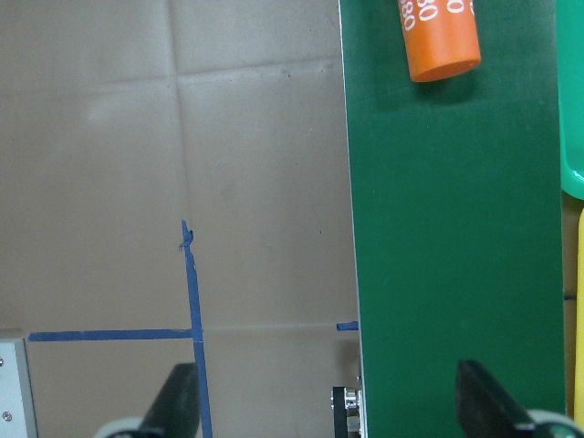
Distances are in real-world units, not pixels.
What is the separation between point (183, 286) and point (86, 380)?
15.1 cm

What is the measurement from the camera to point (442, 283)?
31.4 centimetres

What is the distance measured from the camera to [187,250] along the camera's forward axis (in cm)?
41.3

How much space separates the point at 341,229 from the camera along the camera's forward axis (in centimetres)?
39.1

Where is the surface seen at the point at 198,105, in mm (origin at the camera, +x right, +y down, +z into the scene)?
(-94, -105, 399)

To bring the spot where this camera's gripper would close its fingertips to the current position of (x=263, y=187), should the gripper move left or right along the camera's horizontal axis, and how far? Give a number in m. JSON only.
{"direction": "left", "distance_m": 0.043}

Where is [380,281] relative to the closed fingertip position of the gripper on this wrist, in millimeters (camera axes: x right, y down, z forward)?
(52, -11, 159)

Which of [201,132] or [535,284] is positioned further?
[201,132]

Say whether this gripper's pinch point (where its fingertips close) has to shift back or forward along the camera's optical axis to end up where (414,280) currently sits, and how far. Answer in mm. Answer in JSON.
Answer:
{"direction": "forward", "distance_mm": 156}

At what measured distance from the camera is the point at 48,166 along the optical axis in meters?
0.42

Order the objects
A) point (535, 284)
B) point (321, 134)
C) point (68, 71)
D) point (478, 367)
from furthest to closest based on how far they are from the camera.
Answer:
point (68, 71), point (321, 134), point (535, 284), point (478, 367)

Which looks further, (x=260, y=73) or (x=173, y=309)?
(x=173, y=309)

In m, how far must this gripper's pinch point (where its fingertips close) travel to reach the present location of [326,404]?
0.28

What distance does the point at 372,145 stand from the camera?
1.015ft

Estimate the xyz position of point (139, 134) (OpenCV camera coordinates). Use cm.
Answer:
(-15.3, -7.9, 40.9)

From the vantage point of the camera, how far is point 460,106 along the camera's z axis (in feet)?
0.99

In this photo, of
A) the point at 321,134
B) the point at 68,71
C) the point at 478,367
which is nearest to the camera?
the point at 478,367

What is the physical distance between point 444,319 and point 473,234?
68 mm

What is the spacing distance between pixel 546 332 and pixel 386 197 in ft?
0.50

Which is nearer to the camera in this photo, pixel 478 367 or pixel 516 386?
pixel 478 367

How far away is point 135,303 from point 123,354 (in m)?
0.06

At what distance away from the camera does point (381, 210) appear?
12.33 inches

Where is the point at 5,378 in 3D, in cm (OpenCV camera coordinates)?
(-30.7, 17.0, 43.9)

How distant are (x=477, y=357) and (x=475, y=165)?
0.14m

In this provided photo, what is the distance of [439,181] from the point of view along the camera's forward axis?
1.008 ft

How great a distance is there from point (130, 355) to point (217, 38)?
32.4 cm

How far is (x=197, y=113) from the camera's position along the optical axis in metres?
0.40
